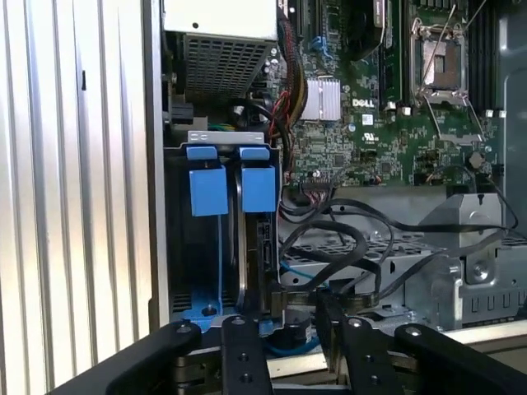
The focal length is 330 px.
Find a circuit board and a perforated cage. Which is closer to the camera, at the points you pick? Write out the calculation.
Circuit board: at (394, 147), depth ≈ 36.9 cm
Perforated cage: at (222, 66), depth ≈ 21.9 cm
Comparison: 21.9 < 36.9
Answer: perforated cage
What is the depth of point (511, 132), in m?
0.395
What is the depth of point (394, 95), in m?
0.344
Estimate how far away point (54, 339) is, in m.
0.306
